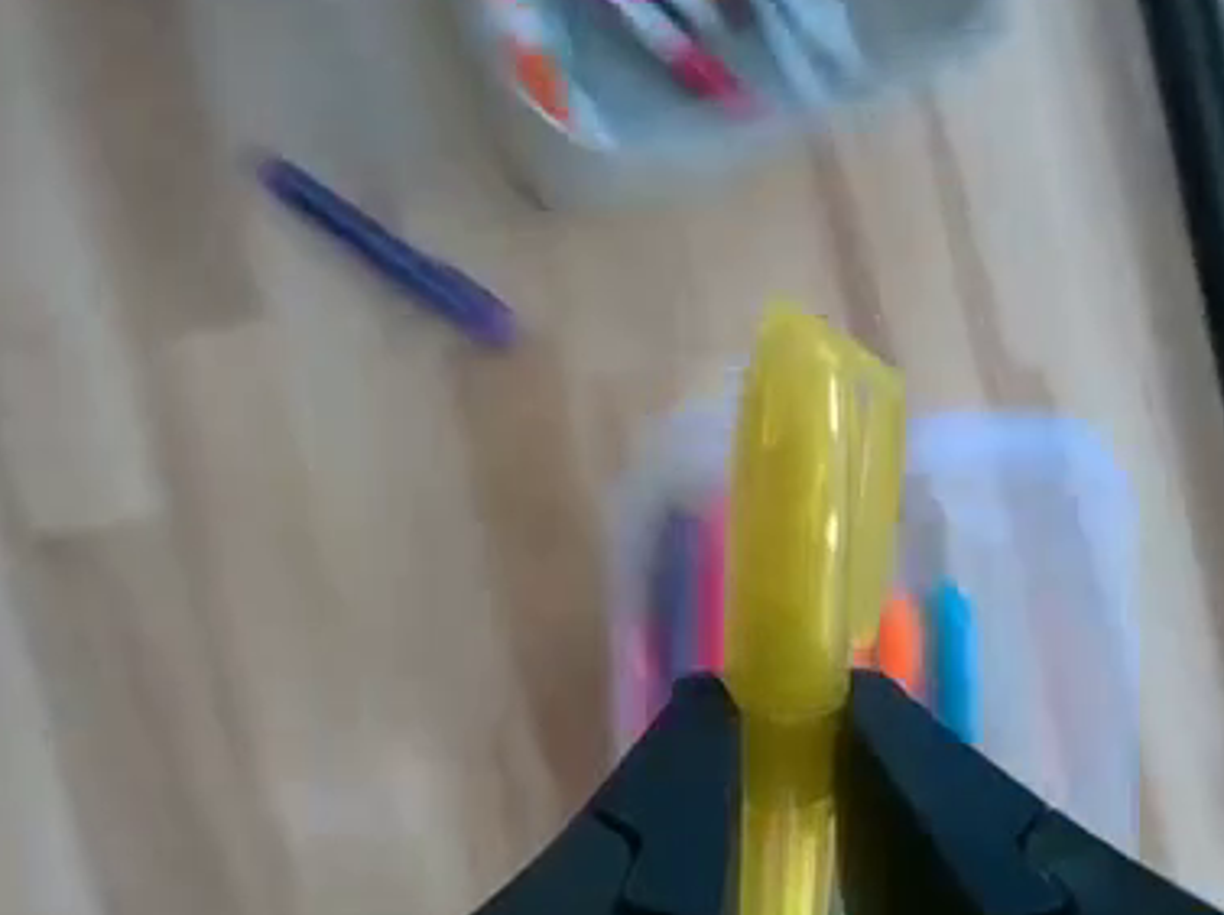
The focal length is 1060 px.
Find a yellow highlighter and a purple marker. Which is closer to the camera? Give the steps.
Yellow highlighter: pixel (819, 407), depth ≈ 9.1 cm
Purple marker: pixel (436, 287), depth ≈ 31.7 cm
Comparison: 9.1 < 31.7
Closer: yellow highlighter
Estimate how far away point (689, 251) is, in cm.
34.1
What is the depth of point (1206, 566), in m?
0.39
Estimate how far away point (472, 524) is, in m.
0.33
